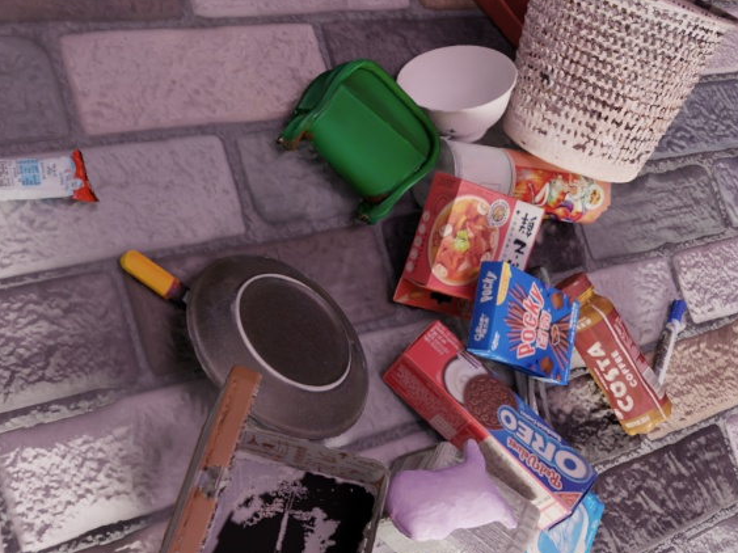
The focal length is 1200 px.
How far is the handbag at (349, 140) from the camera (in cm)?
110.9
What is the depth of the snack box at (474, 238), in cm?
112.3
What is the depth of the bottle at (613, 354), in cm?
124.6
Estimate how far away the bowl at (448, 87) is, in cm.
118.9
